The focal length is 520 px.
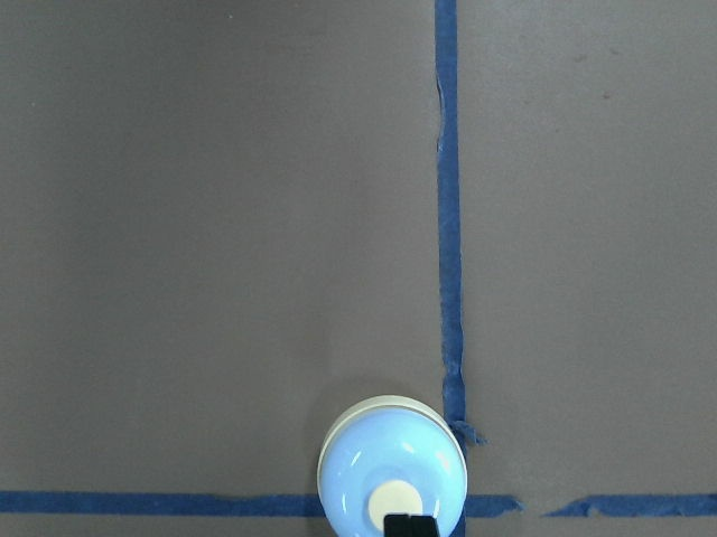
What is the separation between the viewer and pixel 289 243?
0.242 m

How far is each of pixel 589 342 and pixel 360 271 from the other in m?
0.111

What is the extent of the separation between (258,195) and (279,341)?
2.73 inches

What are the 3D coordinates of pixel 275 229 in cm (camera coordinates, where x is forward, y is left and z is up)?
(24.2, 4.0, 1.7)

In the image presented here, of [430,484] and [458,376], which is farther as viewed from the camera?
[458,376]

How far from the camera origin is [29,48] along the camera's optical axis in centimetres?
24.6

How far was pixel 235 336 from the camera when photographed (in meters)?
0.240

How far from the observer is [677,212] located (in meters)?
0.240

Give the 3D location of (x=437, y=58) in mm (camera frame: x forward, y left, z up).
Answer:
(245, -37, 98)

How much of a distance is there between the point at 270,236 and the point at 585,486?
0.184 metres

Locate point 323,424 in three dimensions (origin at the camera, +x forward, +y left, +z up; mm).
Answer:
(238, 17, -73)

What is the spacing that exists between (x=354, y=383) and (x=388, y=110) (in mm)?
129

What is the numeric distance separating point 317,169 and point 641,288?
160 millimetres

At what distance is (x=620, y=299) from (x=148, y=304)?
0.218 metres

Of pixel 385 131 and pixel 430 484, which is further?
pixel 385 131

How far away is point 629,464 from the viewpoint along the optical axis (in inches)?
9.28

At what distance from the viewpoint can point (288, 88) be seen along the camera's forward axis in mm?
245

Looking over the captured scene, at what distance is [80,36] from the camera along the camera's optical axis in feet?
0.809

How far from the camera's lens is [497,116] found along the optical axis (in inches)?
9.57

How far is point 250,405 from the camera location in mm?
239

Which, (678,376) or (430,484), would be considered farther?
(678,376)
